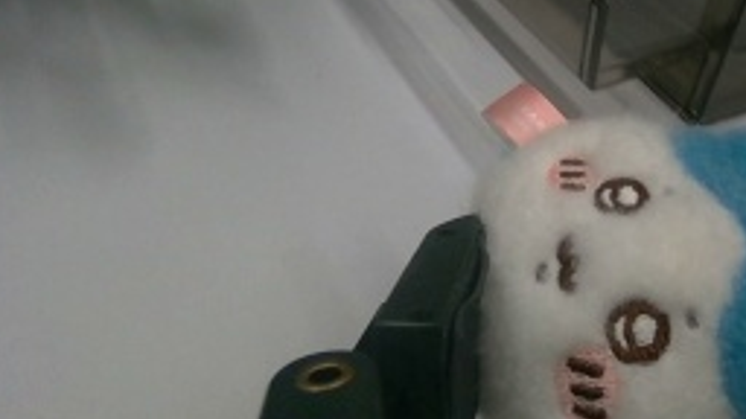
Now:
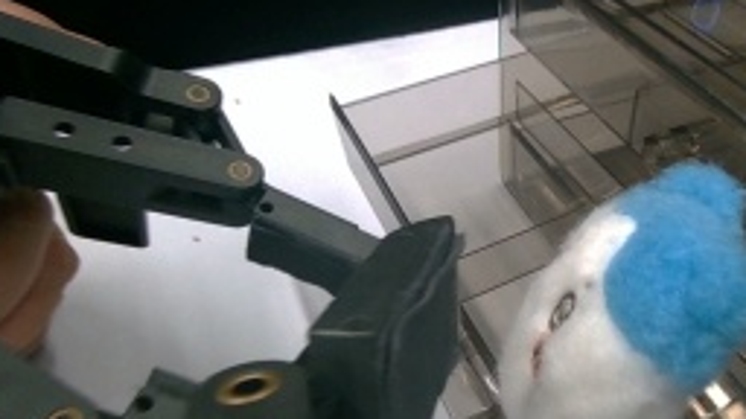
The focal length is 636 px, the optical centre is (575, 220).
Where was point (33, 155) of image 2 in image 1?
out of view
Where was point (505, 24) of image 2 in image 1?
out of view
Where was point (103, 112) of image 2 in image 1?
out of view
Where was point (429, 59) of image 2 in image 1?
out of view
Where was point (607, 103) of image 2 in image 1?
out of view
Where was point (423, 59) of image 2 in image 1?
out of view
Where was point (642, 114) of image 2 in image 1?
out of view
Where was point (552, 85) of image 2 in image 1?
out of view
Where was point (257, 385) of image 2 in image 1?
on the gripper
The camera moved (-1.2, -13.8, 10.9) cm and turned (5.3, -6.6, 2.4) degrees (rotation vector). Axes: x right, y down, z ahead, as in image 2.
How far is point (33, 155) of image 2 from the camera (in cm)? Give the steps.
Same point in image 1: out of view, so can't triangulate
Estimated depth ≈ 12.9 cm
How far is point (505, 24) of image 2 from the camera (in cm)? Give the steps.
Same point in image 1: out of view, so can't triangulate
Estimated depth ≈ 22.7 cm
